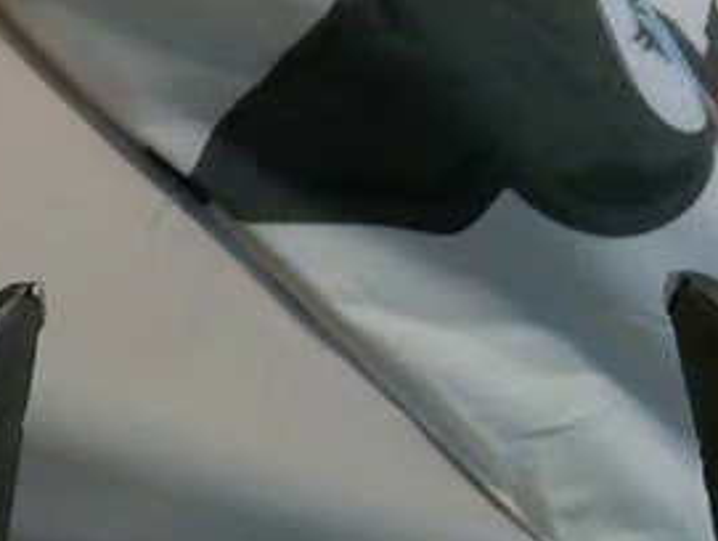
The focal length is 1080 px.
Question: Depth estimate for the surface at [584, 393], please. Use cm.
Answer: 33.4 cm

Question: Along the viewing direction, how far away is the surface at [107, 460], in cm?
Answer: 23.7 cm

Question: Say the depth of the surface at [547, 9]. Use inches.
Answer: 10.5 in

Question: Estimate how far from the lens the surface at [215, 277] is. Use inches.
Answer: 10.8 in

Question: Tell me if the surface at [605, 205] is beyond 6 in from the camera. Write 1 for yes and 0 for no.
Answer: 1

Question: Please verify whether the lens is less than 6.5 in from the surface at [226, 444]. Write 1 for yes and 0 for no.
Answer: 0

